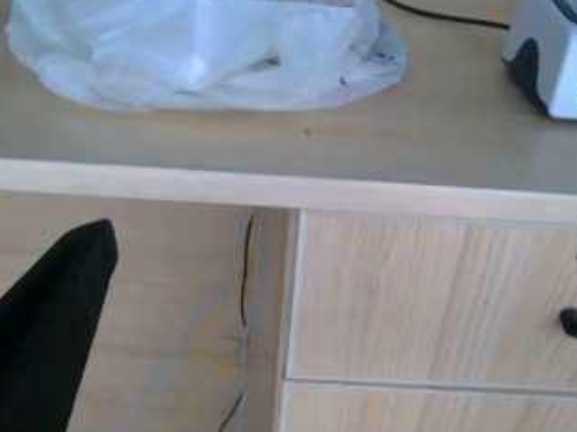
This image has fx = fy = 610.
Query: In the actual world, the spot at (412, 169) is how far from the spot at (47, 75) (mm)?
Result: About 216 mm.
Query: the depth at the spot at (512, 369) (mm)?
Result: About 376 mm.
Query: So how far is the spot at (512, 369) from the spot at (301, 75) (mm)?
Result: About 228 mm.
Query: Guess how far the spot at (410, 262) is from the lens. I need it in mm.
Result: About 328 mm.
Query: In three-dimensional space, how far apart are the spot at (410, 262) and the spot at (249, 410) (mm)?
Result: About 806 mm.
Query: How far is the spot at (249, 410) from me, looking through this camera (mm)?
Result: About 1053 mm.
